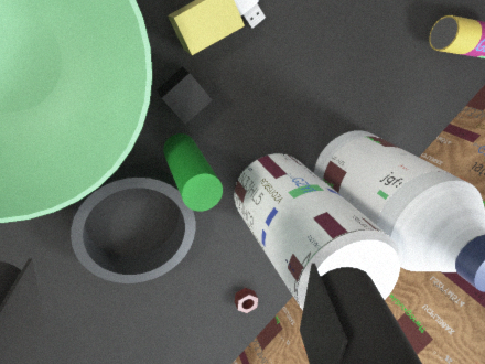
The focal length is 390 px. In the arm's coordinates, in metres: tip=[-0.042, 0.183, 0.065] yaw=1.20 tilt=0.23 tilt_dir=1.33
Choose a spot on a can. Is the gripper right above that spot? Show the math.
Can: at (310, 225)
Where the gripper would land: (126, 110)
Gap right in the picture ≈ 0.100 m
Gap up in the picture ≈ -0.058 m
Picture right, in the arm's axes = (cos(yaw), sin(yaw)) = (cos(1.20), sin(1.20)) = (0.362, 0.932)
Picture up, in the arm's axes = (-sin(yaw), cos(yaw)) = (-0.932, 0.362)
Move = gap right × picture right + gap up × picture up = 0.100 × (0.362, 0.932) + (-0.058) × (-0.932, 0.362) = (0.090, 0.072) m
Target = tip + move = (-0.042, 0.183) + (0.090, 0.072) = (0.048, 0.255) m
Length of the move = √(0.090² + 0.072²) = 0.115 m
Lined up (within 0.02 m)? 0.115 ≥ 0.02, so no
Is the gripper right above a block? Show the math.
Block: at (184, 95)
Where the gripper would land: (126, 110)
Gap right in the picture ≈ 0.039 m
Gap up in the picture ≈ 0.004 m
Picture right, in the arm's axes = (cos(yaw), sin(yaw)) = (cos(1.20), sin(1.20)) = (0.362, 0.932)
Picture up, in the arm's axes = (-sin(yaw), cos(yaw)) = (-0.932, 0.362)
Move = gap right × picture right + gap up × picture up = 0.039 × (0.362, 0.932) + 0.004 × (-0.932, 0.362) = (0.010, 0.038) m
Target = tip + move = (-0.042, 0.183) + (0.010, 0.038) = (-0.032, 0.221) m
Length of the move = √(0.010² + 0.038²) = 0.039 m
Lined up (within 0.02 m)? 0.039 ≥ 0.02, so no
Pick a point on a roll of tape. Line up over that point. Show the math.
Roll of tape: at (138, 262)
Where the gripper would land: (126, 110)
Gap right in the picture ≈ 0.004 m
Gap up in the picture ≈ -0.138 m
Picture right, in the arm's axes = (cos(yaw), sin(yaw)) = (cos(1.20), sin(1.20)) = (0.362, 0.932)
Picture up, in the arm's axes = (-sin(yaw), cos(yaw)) = (-0.932, 0.362)
Move = gap right × picture right + gap up × picture up = 0.004 × (0.362, 0.932) + (-0.138) × (-0.932, 0.362) = (0.130, -0.046) m
Target = tip + move = (-0.042, 0.183) + (0.130, -0.046) = (0.088, 0.137) m
Length of the move = √(0.130² + (-0.046)²) = 0.138 m
Lined up already (within 0.02 m)? 0.138 ≥ 0.02, so no
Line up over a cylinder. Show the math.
Cylinder: at (192, 173)
Where the gripper would land: (126, 110)
Gap right in the picture ≈ 0.035 m
Gap up in the picture ≈ -0.032 m
Picture right, in the arm's axes = (cos(yaw), sin(yaw)) = (cos(1.20), sin(1.20)) = (0.362, 0.932)
Picture up, in the arm's axes = (-sin(yaw), cos(yaw)) = (-0.932, 0.362)
Move = gap right × picture right + gap up × picture up = 0.035 × (0.362, 0.932) + (-0.032) × (-0.932, 0.362) = (0.042, 0.021) m
Target = tip + move = (-0.042, 0.183) + (0.042, 0.021) = (0.000, 0.204) m
Length of the move = √(0.042² + 0.021²) = 0.047 m
Lined up already (within 0.02 m)? 0.047 ≥ 0.02, so no
